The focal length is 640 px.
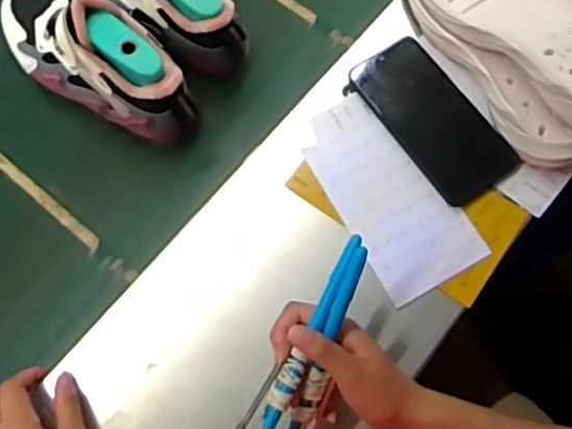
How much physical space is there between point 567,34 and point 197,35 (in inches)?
12.84

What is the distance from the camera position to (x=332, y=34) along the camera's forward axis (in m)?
0.654

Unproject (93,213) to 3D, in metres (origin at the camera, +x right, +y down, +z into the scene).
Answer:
(-0.178, -0.002, 0.619)

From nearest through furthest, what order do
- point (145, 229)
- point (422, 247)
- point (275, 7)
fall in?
point (422, 247)
point (145, 229)
point (275, 7)

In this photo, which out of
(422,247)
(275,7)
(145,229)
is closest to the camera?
(422,247)

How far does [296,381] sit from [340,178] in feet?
0.612

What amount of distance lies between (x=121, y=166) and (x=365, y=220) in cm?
24.5

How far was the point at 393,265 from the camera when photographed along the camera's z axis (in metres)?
0.543

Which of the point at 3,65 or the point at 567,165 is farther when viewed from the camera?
the point at 3,65

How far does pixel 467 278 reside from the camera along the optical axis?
0.536 m

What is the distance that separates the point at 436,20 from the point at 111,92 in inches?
11.94

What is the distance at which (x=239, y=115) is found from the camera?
2.061 ft

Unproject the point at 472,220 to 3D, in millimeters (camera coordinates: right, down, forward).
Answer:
(161, 5, 546)

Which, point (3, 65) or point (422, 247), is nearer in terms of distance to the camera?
point (422, 247)

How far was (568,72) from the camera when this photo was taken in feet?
1.702

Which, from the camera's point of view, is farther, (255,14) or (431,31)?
(255,14)

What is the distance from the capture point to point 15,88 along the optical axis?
66.8 cm

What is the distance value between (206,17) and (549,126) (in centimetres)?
31.5

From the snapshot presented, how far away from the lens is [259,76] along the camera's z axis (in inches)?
25.13

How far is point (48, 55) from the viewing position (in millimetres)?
620

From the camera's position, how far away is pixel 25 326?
0.599 metres

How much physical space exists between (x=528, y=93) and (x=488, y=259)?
6.02 inches

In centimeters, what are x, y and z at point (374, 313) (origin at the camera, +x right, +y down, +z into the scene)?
(7.5, 8.3, 54.4)
